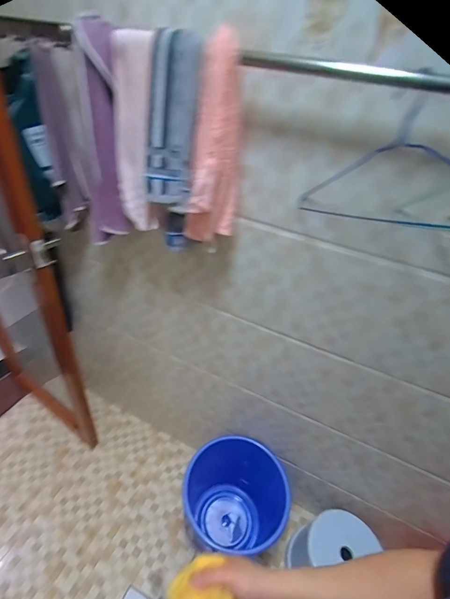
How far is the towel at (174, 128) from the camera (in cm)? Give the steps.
Endpoints: (179, 29), (163, 204)
True size ≈ 32.8 cm
Size in pixels = √((179 − 163)² + (204 − 29)²) = 176 px
Focal length ≈ 310 px
Distance = focal length × true size ÷ size in pixels = 310 × 32.8 ÷ 176 = 57.8 cm
